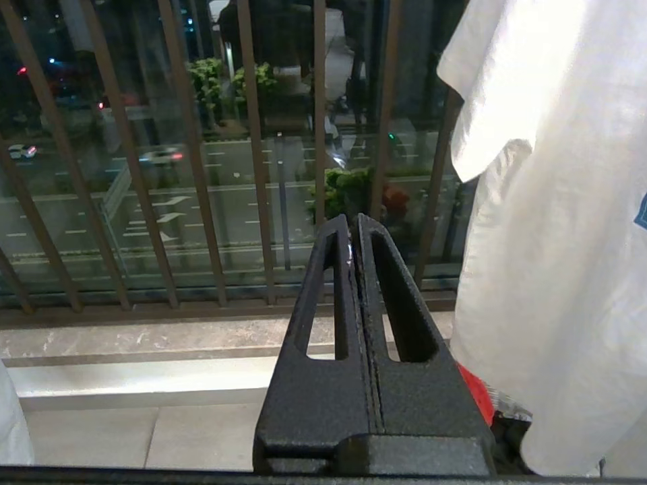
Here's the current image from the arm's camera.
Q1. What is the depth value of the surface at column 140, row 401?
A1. about 1273 mm

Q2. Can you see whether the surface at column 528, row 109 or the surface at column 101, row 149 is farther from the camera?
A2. the surface at column 101, row 149

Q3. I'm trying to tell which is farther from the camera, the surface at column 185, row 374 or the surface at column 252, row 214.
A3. the surface at column 185, row 374

